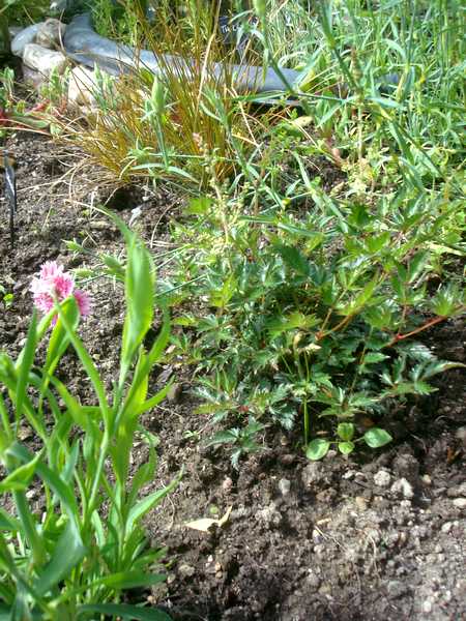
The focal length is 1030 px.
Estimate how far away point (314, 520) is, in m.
0.893
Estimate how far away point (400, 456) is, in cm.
92.5
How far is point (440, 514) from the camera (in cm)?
88.9
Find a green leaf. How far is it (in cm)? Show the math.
Pixel: (136, 302)
Endpoints: (121, 384), (141, 242)
Size in pixels = √((141 - 121)² + (384 - 242)²) = 143 px
True size ≈ 9.0 cm
Distance from the camera = focal length · true size / size in pixels = 1030 · 9.0 / 143 = 64.8 cm
